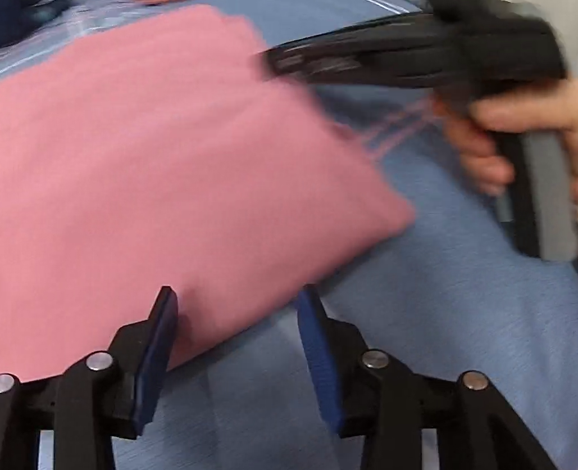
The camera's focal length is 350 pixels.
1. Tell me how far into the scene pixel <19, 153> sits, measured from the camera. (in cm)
16.7 cm.
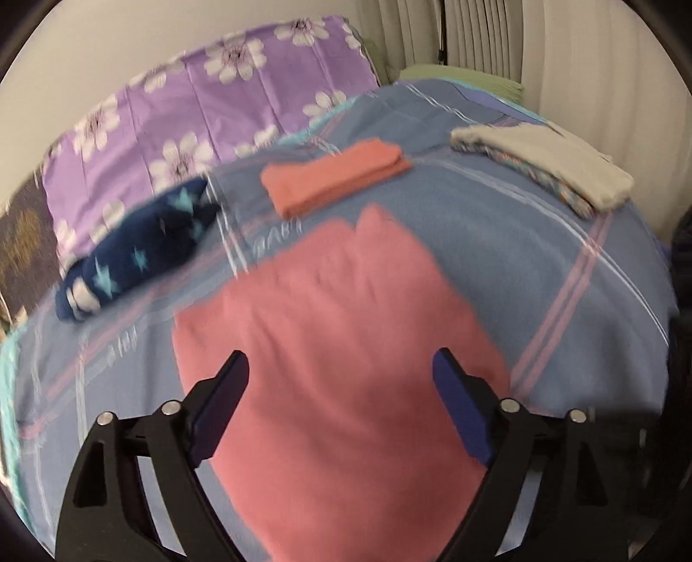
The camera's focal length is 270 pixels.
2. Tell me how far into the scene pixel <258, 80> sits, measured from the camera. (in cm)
74.1 cm.
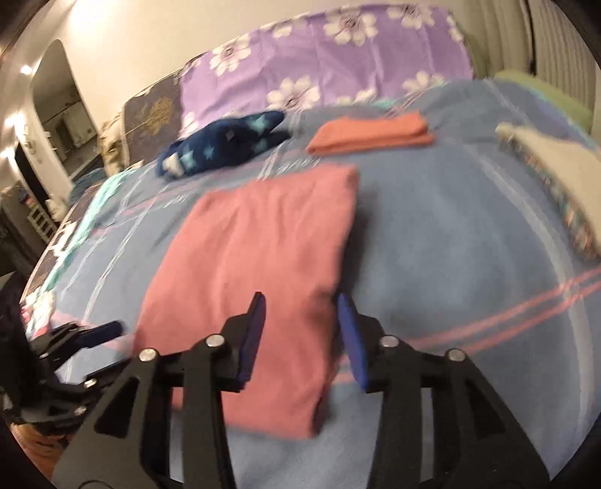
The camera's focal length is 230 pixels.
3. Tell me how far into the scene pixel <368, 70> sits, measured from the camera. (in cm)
75.1 cm.
